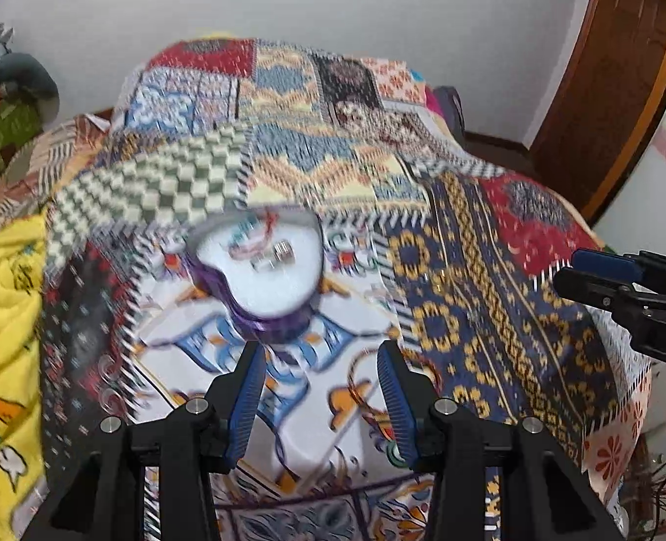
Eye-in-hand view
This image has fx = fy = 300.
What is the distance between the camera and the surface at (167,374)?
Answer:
Seen from the camera, the surface at (167,374) lies at a depth of 6.2 in.
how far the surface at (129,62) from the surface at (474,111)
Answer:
From the surface at (129,62) to the surface at (474,111) it is 77.1 in.
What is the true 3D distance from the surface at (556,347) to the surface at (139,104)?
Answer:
The estimated distance from the surface at (139,104) to the surface at (556,347) is 26.2 in.
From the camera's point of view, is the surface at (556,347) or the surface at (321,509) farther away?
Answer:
Between the surface at (321,509) and the surface at (556,347), the object deeper in the scene is the surface at (556,347).
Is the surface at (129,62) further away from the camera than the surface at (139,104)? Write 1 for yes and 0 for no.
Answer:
1
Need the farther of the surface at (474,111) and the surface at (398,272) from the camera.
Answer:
Of the surface at (474,111) and the surface at (398,272), the more distant from the viewpoint is the surface at (474,111).
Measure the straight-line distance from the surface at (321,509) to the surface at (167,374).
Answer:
The direct distance between the surface at (321,509) and the surface at (167,374) works out to 4.7 in.
